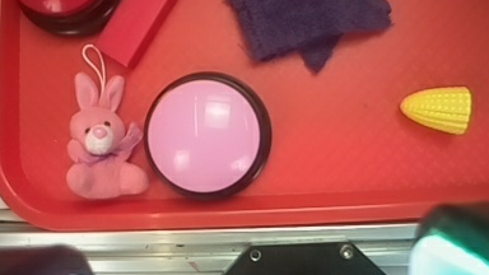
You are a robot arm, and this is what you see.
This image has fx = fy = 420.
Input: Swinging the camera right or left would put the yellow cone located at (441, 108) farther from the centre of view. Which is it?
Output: Left.
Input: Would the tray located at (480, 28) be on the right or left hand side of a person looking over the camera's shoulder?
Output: Right.
